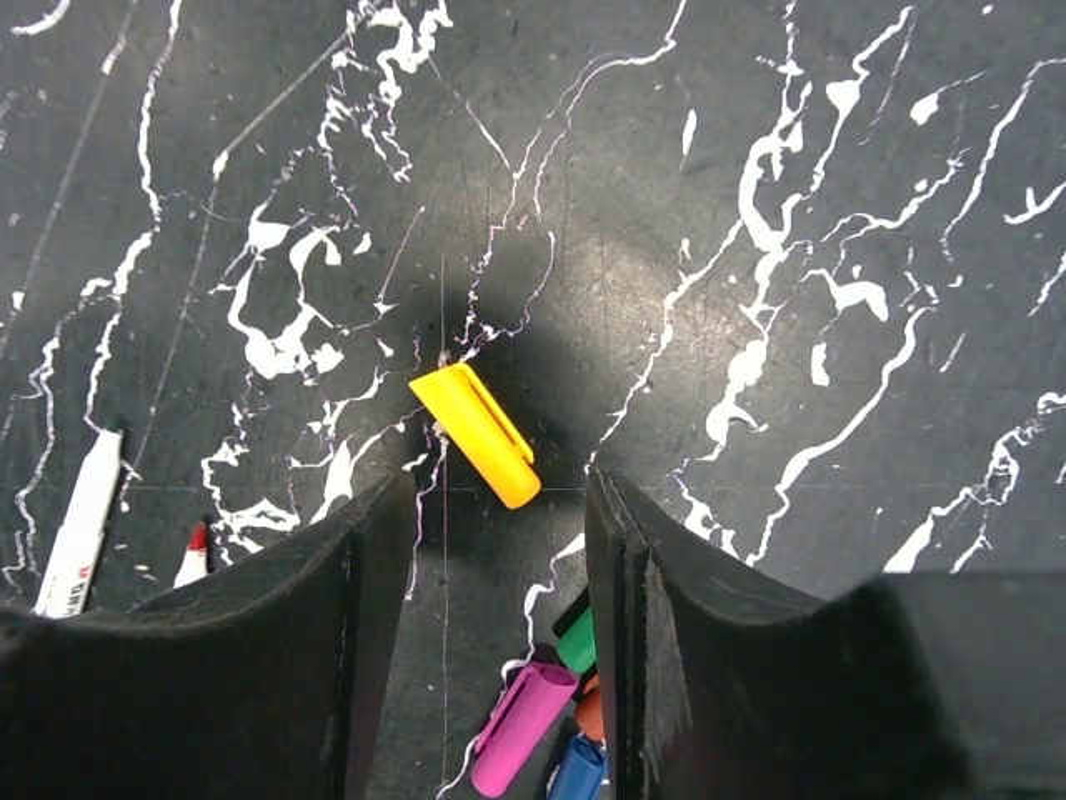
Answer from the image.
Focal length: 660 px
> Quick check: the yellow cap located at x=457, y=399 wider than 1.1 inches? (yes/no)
no
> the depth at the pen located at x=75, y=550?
around 6.7 inches
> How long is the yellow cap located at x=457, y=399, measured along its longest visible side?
around 1.6 inches
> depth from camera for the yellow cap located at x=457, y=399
around 6.3 inches
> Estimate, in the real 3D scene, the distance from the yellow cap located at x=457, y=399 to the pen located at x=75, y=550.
around 4.3 inches
